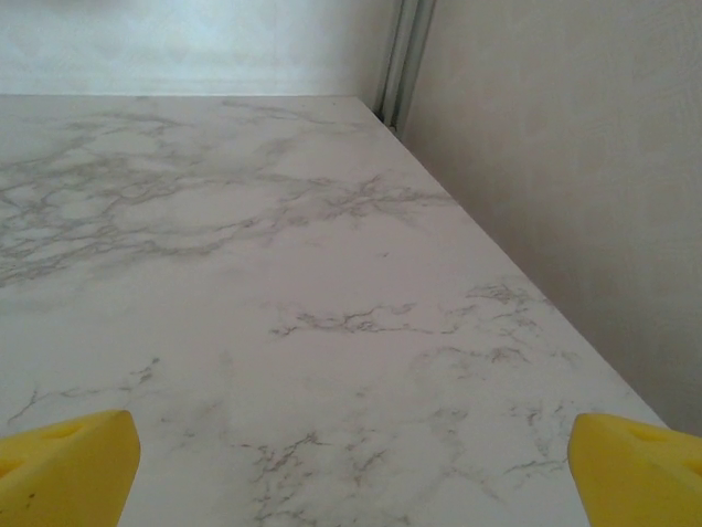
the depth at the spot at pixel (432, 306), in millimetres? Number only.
295
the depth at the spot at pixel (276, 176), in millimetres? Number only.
384
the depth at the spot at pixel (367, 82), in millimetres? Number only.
548
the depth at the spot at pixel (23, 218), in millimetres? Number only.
292
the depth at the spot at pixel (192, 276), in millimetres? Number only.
278
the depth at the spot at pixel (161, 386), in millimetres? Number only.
219
